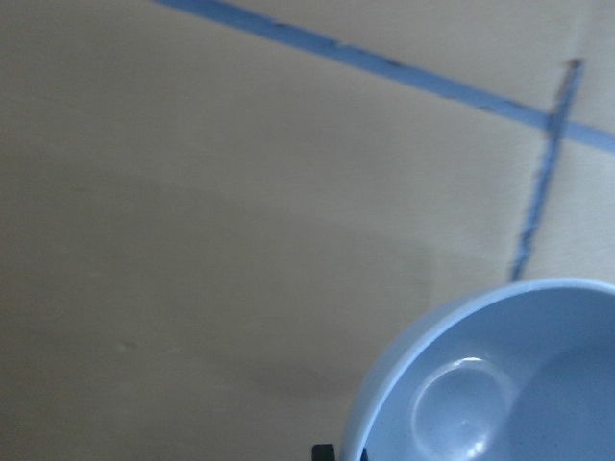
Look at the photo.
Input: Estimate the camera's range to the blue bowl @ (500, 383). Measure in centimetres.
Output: 19.9 centimetres
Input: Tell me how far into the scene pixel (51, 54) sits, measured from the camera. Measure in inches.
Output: 7.6 inches
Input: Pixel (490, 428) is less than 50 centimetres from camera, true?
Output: yes
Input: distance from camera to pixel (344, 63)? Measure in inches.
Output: 8.7 inches
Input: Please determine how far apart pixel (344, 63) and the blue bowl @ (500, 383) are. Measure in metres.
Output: 0.167 metres
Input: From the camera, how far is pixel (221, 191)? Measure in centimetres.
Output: 21.3 centimetres
